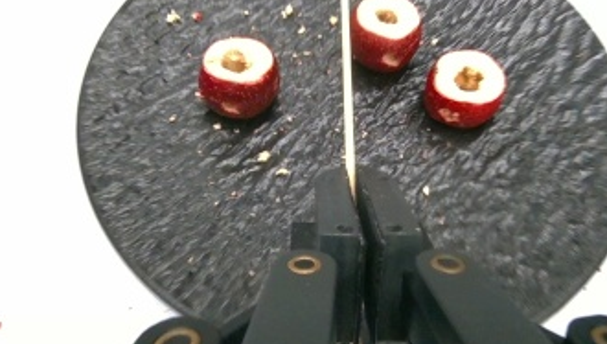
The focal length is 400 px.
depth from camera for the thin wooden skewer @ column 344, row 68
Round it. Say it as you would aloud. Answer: Seventeen centimetres.
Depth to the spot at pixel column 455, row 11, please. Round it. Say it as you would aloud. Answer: Eighteen centimetres.
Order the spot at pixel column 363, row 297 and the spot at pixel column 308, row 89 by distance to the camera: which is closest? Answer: The spot at pixel column 363, row 297.
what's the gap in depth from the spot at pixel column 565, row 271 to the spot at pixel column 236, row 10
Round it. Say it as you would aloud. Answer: Six centimetres.
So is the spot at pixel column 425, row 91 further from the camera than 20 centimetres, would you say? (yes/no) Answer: No.
